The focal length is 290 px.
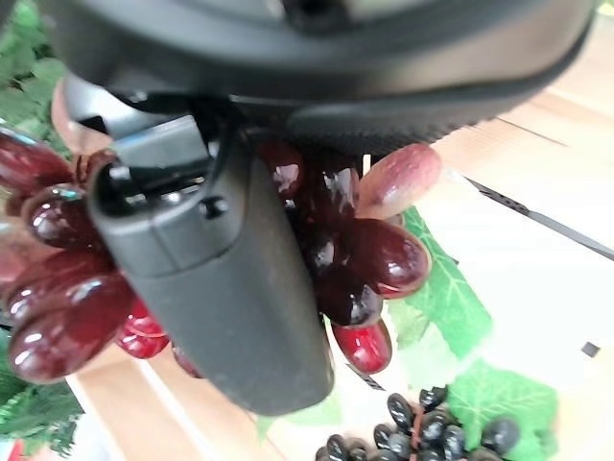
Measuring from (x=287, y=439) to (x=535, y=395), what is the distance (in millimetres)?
202

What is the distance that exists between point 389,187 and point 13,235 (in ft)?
0.368

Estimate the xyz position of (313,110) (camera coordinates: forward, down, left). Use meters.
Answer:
(0.055, -0.025, -0.002)

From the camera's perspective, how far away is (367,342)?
0.093 meters

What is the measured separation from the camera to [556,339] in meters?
0.183

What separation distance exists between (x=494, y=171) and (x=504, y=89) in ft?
0.613

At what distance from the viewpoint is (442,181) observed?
0.222 metres

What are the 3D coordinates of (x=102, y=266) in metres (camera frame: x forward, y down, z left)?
(0.084, 0.008, 0.059)

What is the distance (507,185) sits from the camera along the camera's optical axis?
7.95 inches

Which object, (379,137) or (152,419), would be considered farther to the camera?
(152,419)

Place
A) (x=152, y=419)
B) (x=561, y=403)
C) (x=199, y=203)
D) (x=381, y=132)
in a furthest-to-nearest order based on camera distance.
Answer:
(x=152, y=419)
(x=561, y=403)
(x=381, y=132)
(x=199, y=203)

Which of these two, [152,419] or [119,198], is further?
[152,419]

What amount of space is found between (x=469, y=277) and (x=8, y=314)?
24.1cm

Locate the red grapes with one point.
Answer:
[361,255]

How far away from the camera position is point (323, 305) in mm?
85

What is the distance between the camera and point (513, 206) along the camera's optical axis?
0.200 m

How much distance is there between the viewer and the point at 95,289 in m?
0.081

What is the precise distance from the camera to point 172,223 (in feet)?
0.154
